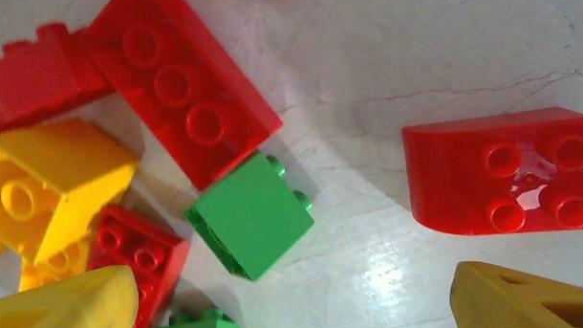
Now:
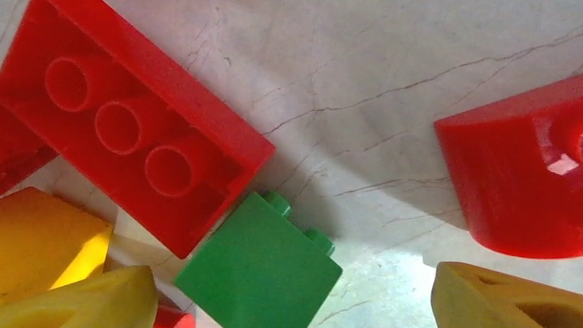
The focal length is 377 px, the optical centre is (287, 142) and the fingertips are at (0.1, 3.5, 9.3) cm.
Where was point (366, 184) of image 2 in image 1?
[344, 164]
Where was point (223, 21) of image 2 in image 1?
[262, 21]
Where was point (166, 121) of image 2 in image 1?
[210, 89]
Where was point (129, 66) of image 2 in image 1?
[193, 43]
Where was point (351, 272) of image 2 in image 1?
[320, 229]
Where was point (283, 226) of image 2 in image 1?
[277, 183]
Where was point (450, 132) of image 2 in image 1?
[413, 136]
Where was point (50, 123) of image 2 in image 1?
[119, 72]
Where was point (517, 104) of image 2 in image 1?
[461, 126]
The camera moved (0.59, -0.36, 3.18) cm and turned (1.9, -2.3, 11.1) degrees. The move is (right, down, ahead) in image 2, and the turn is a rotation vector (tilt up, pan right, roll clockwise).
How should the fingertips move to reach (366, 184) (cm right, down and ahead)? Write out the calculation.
Same point in image 1: (344, 164)
Lens distortion: small
Corrected for the turn = (344, 164) rotated by (-1.9, 2.3, -11.1) degrees = (364, 164)
Parallax in y = 164 - 184 = -20 px
Pixels from centre = 164 - 142 = 22 px
Depth = (focal length * move down - pixels from centre * move ahead) / parallax = (377 * (-0.36) - 22 * 3.18) / (-20) = (-135.72 - 69.96) / (-20) = -205.68 / (-20) = 10.3 cm
Right of the camera = (x - centre x) * depth / focal length = (366 - 287) * 10.3 / 377 = 2.2 cm
Down from the camera = (y - centre y) * depth / focal length = (184 - 142) * 10.3 / 377 = 1.1 cm
From the fingertips = (right, down, depth) - fingertips = (2.2, 1.1, 10.3) - (0.1, 3.5, 9.3) = (2.1, -2.4, 1.0) cm
Between the fingers? no
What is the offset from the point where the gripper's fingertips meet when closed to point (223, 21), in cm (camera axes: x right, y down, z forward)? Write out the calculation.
Same point in image 1: (262, 21)
Lens distortion: small
Corrected for the turn = (262, 21) rotated by (-1.9, 2.3, -11.1) degrees = (256, 40)
Parallax in x = 256 - 223 = 33 px
Pixels from centre = 256 - 287 = -31 px
Depth = (focal length * move right - pixels from centre * move ahead) / parallax = (377 * 0.59 - (-31) * 3.18) / 33 = (222.43 - (-98.58)) / 33 = 321.01 / 33 = 9.7 cm
Right of the camera = (x - centre x) * depth / focal length = (223 - 287) * 9.7 / 377 = -1.6 cm
Down from the camera = (y - centre y) * depth / focal length = (21 - 142) * 9.7 / 377 = -3.1 cm
From the fingertips = (right, down, depth) - fingertips = (-1.6, -3.1, 9.7) - (0.1, 3.5, 9.3) = (-1.7, -6.6, 0.4) cm
Between the fingers? no
